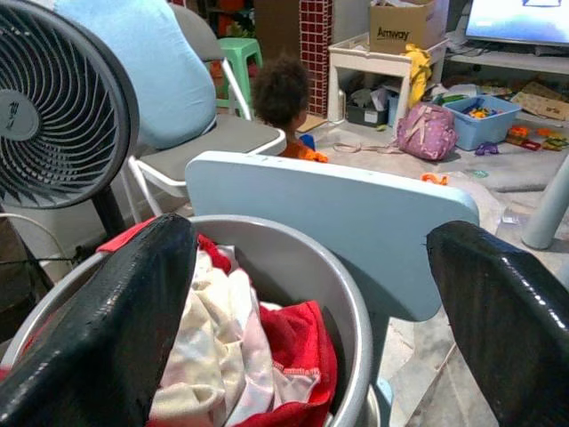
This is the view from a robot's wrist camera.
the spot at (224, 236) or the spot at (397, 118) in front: the spot at (224, 236)
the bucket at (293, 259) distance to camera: 442 millimetres
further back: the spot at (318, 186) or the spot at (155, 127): the spot at (155, 127)
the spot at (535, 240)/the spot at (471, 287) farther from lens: the spot at (535, 240)
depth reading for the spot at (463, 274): 83 millimetres
